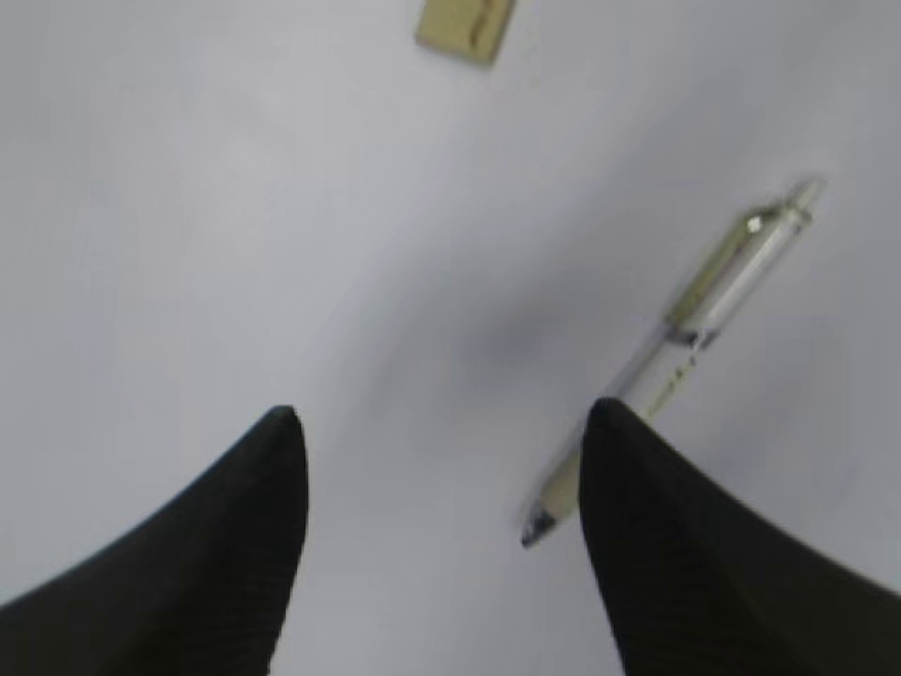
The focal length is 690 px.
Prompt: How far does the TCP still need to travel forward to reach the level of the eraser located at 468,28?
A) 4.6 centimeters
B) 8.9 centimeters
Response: B

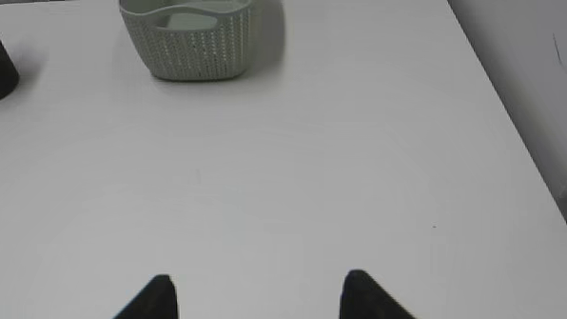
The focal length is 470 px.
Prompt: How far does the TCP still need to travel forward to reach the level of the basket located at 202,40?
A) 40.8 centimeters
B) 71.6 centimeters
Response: A

